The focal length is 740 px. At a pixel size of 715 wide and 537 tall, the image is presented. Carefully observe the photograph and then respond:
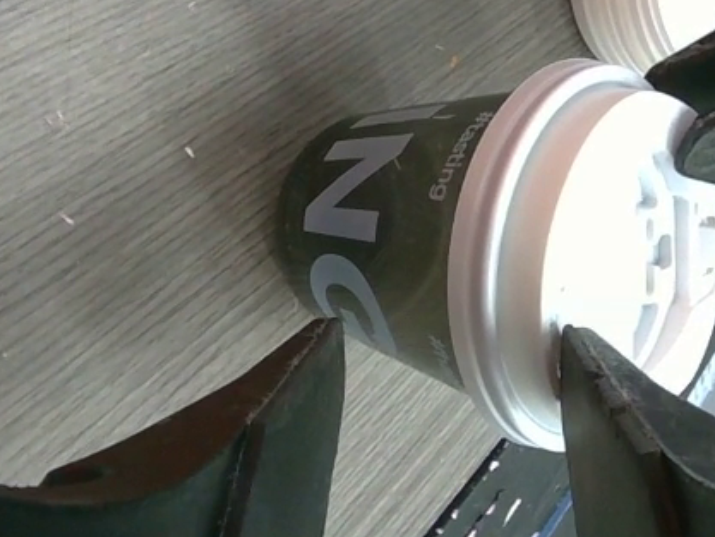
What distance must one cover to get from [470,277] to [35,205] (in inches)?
3.99

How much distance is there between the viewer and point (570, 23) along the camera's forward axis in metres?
0.301

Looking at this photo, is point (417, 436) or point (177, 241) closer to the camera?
point (177, 241)

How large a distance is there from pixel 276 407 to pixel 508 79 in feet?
0.695

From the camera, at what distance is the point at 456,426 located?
0.290m

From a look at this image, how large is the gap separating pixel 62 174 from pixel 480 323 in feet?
0.340

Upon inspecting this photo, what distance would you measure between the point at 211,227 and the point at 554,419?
0.349 feet

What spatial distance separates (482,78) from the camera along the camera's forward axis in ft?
0.886

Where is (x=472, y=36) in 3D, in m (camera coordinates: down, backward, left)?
(-0.084, -0.263, -0.042)

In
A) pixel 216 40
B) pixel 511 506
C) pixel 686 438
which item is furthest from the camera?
pixel 511 506

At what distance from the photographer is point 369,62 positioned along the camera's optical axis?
233 millimetres

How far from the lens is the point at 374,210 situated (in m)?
0.173

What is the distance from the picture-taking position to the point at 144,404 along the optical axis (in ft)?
0.662

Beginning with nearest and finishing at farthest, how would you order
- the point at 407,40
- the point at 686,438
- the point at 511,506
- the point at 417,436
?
1. the point at 686,438
2. the point at 407,40
3. the point at 417,436
4. the point at 511,506

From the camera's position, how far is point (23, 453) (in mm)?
184

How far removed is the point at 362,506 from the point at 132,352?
4.18 inches

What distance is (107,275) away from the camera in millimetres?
190

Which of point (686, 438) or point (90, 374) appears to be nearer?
point (686, 438)

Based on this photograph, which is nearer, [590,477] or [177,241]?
[590,477]

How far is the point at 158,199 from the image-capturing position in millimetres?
196

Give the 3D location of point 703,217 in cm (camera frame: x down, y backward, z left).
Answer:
(-1.3, -17.3, -8.6)

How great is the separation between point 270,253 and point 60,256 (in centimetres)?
5.8

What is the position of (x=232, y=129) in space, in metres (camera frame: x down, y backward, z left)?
(-0.038, -0.206, 0.033)
